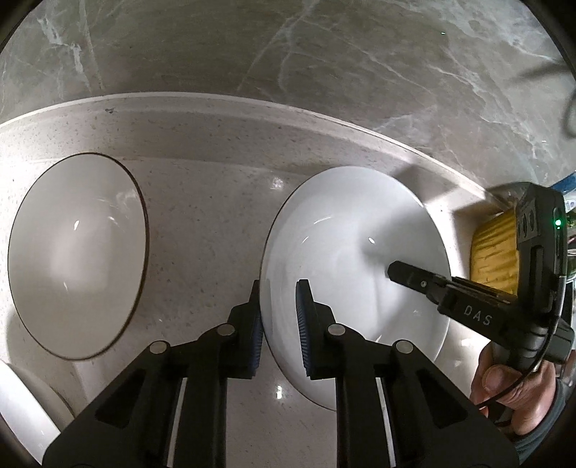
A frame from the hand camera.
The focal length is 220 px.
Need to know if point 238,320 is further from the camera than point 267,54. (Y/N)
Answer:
N.
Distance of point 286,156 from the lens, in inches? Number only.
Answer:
8.1
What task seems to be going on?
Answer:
The gripper seems to be handling the white dishes.
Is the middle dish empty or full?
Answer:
Empty of food
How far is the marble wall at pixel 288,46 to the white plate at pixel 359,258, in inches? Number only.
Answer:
6.8
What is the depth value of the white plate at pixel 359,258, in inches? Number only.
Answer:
7.1
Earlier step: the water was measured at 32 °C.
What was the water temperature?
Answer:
The water was measured at 32 °C.
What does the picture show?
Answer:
Black gripper fingers reach over white, rounded dishes on a grey surface, with a hand and a black device at the right.
